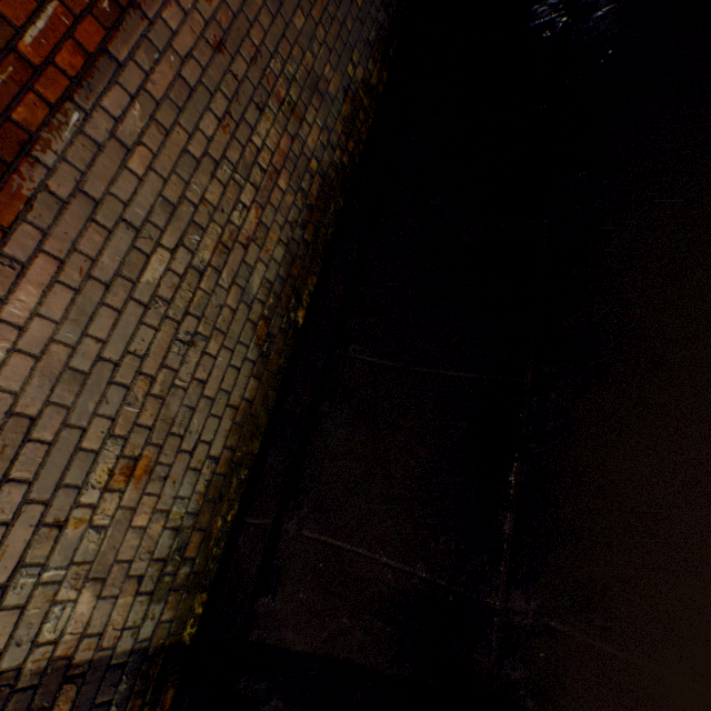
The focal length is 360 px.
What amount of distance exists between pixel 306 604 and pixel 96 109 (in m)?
2.80

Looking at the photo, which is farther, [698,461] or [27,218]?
[698,461]

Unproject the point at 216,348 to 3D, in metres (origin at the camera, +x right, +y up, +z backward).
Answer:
(-0.82, 0.04, -2.10)

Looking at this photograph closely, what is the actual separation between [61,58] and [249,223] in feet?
3.38

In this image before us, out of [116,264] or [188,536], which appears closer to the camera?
[116,264]

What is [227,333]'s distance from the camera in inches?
84.7

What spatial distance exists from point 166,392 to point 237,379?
44 centimetres

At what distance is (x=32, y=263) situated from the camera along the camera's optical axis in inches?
55.5

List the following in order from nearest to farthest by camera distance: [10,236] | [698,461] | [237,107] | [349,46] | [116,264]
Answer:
[10,236], [116,264], [698,461], [237,107], [349,46]

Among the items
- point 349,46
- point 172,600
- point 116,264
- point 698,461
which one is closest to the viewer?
point 116,264

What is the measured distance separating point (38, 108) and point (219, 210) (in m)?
0.82

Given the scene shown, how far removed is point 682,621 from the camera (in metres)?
1.58

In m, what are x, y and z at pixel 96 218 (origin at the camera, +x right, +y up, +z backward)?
(-1.15, 0.61, -1.58)

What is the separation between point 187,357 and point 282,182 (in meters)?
1.37

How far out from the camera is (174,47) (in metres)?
1.82

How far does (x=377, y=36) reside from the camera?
332 centimetres

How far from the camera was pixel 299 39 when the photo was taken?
8.29ft

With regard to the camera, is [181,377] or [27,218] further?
[181,377]

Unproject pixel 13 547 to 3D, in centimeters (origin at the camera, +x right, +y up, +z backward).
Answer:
(-135, -76, -141)

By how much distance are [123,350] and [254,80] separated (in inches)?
72.8

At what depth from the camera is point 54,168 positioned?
4.76 feet

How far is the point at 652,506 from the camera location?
1786mm

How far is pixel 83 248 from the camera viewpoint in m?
1.54
